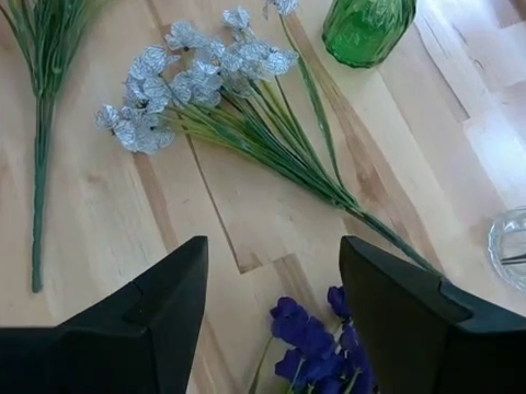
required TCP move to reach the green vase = 7.9 cm right, 8.3 cm up, 20.3 cm forward
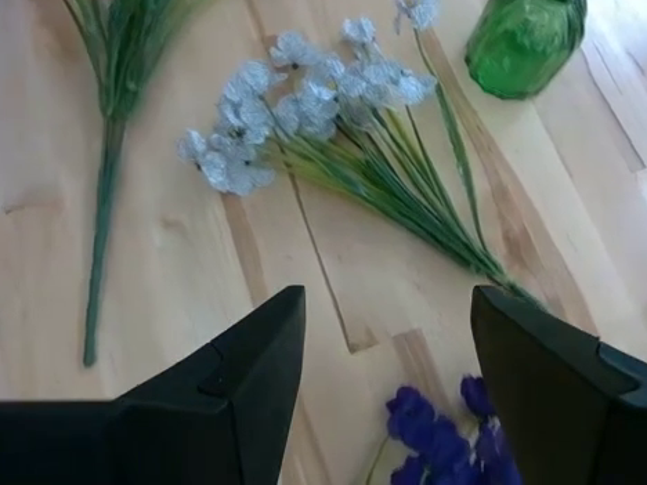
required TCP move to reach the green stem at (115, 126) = 16.0 cm left, 2.0 cm up, 18.4 cm forward
